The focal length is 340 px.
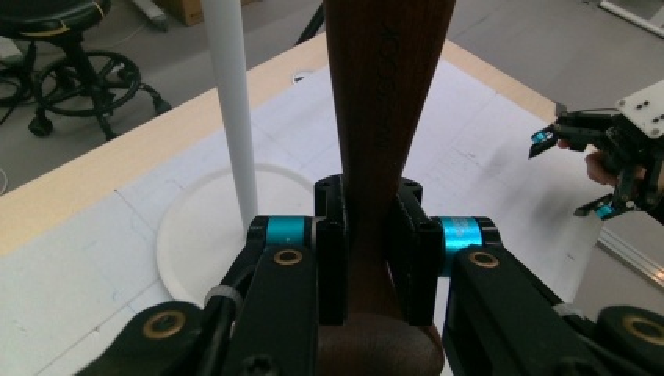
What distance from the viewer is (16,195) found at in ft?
1.327

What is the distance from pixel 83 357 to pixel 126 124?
1161mm

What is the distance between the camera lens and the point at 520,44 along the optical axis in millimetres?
1951

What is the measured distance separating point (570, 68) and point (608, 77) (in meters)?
0.220

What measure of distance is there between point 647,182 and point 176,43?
5.597 ft

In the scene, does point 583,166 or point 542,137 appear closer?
point 542,137

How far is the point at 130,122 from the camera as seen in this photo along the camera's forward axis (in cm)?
126.9

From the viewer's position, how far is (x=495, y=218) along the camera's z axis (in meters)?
0.477

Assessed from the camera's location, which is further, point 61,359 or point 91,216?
point 91,216

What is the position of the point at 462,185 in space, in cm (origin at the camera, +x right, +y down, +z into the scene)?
(19.3, -0.4, 50.2)

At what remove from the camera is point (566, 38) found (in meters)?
2.073

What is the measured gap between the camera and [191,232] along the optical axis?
15.16 inches

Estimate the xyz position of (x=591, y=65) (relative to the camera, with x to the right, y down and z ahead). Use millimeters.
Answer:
(1495, -711, 1946)

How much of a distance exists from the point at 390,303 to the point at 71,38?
122.3 centimetres

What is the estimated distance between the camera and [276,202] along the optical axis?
16.69 inches

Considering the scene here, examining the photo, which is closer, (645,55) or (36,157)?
(36,157)

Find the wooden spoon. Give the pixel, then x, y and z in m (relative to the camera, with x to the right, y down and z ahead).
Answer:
(384, 118), at (0.011, -0.015, 0.074)

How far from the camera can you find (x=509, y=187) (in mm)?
513
